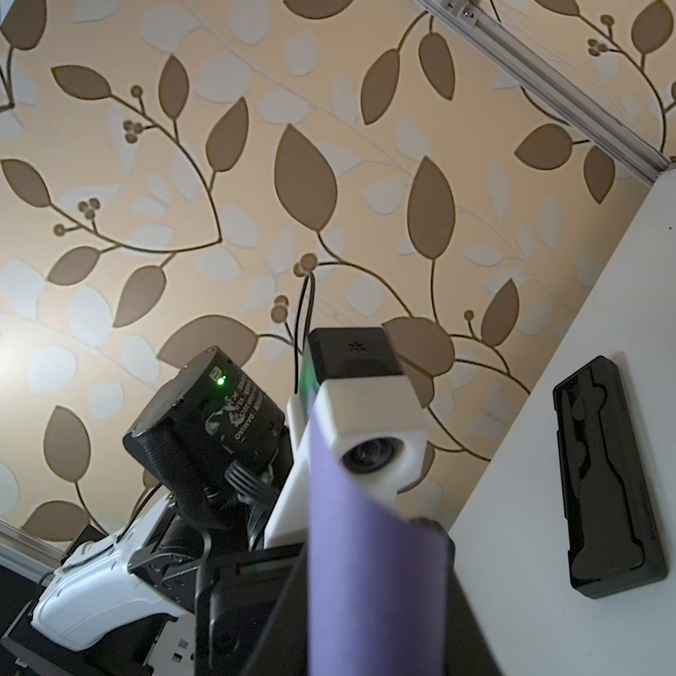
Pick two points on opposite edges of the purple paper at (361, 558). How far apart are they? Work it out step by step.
True size ≈ 2.1 cm
Edges: (308, 559), (448, 557)
Apparent size = √((448 - 308)² + (559 - 557)²) = 140 px
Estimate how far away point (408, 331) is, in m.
0.754
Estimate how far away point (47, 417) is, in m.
0.711
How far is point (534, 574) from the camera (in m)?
0.529
